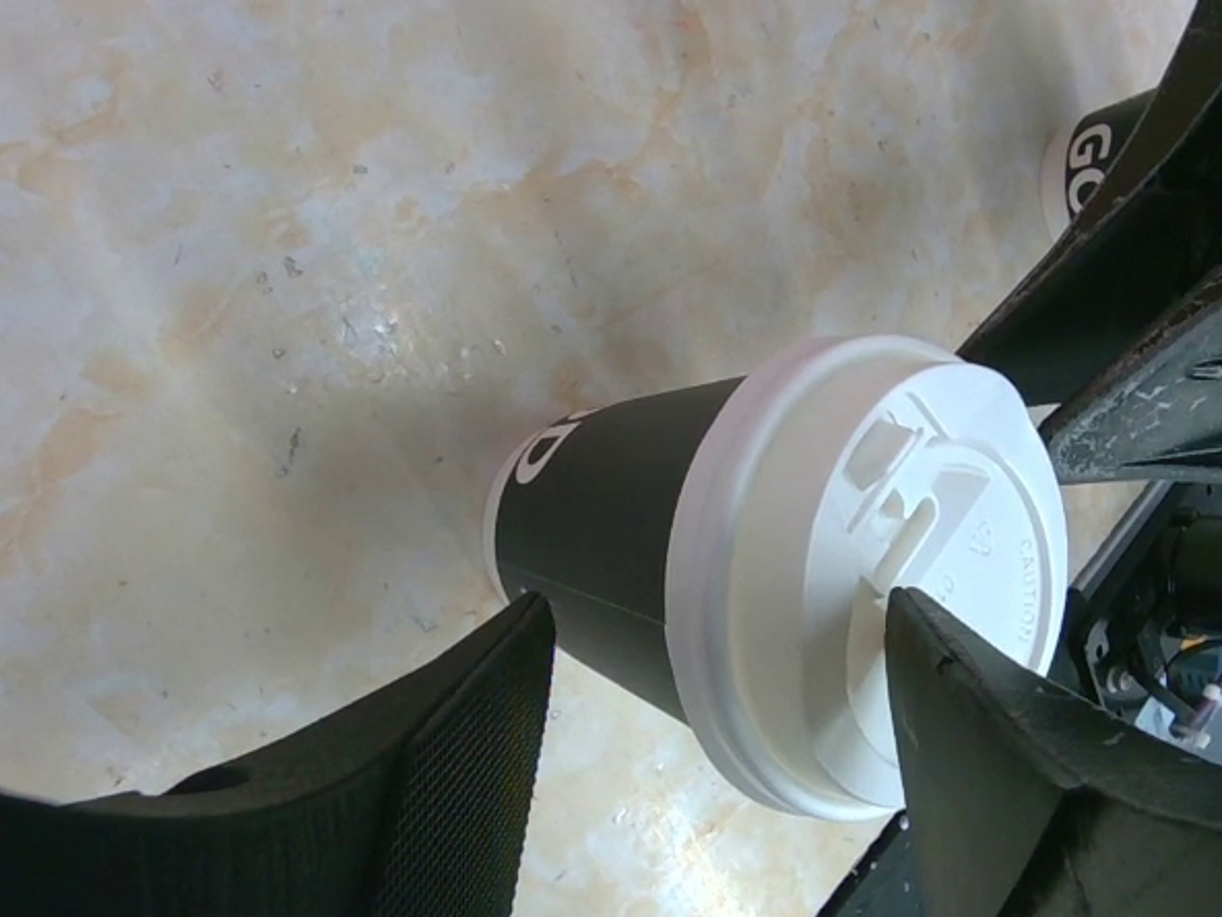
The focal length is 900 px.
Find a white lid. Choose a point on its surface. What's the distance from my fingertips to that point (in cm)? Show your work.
Where the fingertips would meet: at (718, 612), depth ~ 14.9 cm
White lid: at (870, 480), depth ~ 14.1 cm
Ahead = object depth - fingertip depth = 14.1 - 14.9 = -0.8 cm
Right of the fingertips ~ 2.4 cm
Down from the fingertips ~ -2.2 cm
Distance = sqrt(ahead**2 + right**2 + down**2) = sqrt((-0.8)**2 + 2.4**2 + (-2.2)**2) = 3.4 cm
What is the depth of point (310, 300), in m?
0.199
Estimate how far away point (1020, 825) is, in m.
0.083
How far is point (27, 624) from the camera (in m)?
0.169
